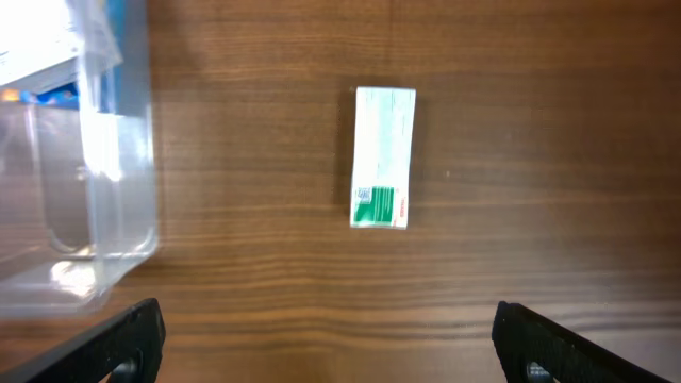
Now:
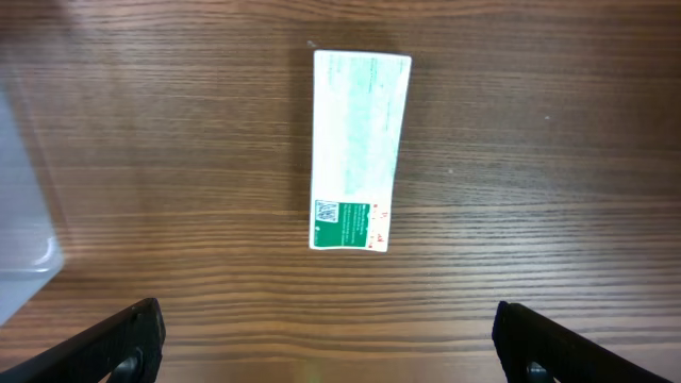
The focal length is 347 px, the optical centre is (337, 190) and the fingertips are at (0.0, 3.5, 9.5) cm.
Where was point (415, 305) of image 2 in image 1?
[430, 291]
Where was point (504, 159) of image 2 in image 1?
[485, 164]
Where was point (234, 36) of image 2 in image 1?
[303, 85]
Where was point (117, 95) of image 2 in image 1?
[223, 122]
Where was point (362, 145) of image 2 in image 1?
[387, 146]
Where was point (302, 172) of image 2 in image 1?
[343, 175]
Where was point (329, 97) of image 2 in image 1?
[366, 114]
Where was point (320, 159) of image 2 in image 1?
[359, 155]
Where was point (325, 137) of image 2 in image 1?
[363, 140]
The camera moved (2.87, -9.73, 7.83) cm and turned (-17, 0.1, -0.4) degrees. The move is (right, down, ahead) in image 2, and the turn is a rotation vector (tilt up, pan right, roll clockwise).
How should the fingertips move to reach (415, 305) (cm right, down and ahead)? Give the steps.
Match in image 1: (430, 291)
Lens distortion: small
Corrected for the turn = (430, 291) rotated by (17, -0.1, 0.4) degrees = (425, 186)
Disparity in y = 186 − 305 = -119 px
Pixels from centre = 186 − 190 = -4 px
Depth = (focal length × move down − pixels from centre × move ahead) / disparity = (347 × (-9.73) − (-4) × 7.83) / (-119) = (-3376.31 − (-31.32)) / (-119) = -3344.99 / (-119) = 28.1 cm
Right of the camera ≈ 6.4 cm
Down from the camera ≈ 9.5 cm
From the fingertips = (right, down, depth) − fingertips = (6.4, 9.5, 28.1) − (0.0, 3.5, 9.5) = (6.4, 6.0, 18.6) cm
Would the fingertips close on that exact spot? no
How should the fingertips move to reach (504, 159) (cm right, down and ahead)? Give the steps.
Match in image 1: (485, 164)
Lens distortion: small
Corrected for the turn = (485, 164) rotated by (17, -0.1, 0.4) degrees = (495, 56)
Disparity in y = 56 − 159 = -103 px
Pixels from centre = 56 − 190 = -134 px
Depth = (focal length × move down − pixels from centre × move ahead) / disparity = (347 × (-9.73) − (-134) × 7.83) / (-103) = (-3376.31 − (-1049.22)) / (-103) = -2327.09 / (-103) = 22.6 cm
Right of the camera = (x − centre x) × depth / focal length = (504 − 337) × 22.6 / 347 = 10.9 cm
Down from the camera = (y − centre y) × depth / focal length = (159 − 190) × 22.6 / 347 = -2.0 cm
From the fingertips = (right, down, depth) − fingertips = (10.9, -2.0, 22.6) − (0.0, 3.5, 9.5) = (10.9, -5.5, 13.1) cm
Would the fingertips close on that exact spot? no
